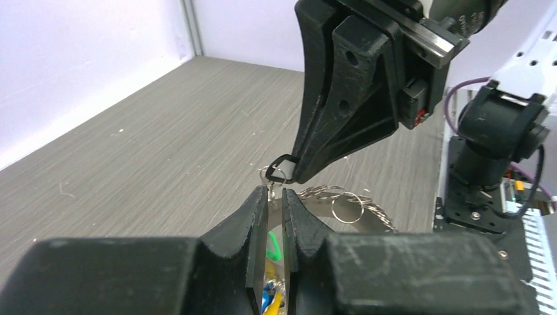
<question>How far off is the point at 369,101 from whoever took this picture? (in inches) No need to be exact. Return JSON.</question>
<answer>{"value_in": 7}</answer>
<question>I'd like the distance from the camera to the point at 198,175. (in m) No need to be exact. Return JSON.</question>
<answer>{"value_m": 0.48}</answer>
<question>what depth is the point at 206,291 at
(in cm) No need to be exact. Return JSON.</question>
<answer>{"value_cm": 4}</answer>
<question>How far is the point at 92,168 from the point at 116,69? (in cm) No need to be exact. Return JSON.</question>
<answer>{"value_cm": 31}</answer>
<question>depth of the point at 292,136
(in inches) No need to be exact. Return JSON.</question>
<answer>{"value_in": 21}</answer>
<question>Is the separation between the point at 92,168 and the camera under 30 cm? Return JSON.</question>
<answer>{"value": false}</answer>
